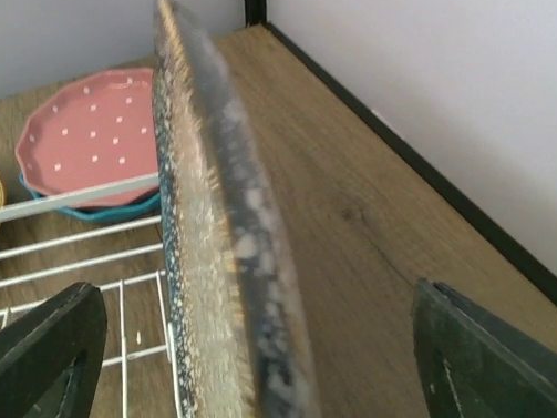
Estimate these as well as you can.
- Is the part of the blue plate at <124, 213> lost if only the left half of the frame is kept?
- No.
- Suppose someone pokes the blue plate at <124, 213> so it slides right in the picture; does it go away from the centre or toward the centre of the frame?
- Toward the centre.
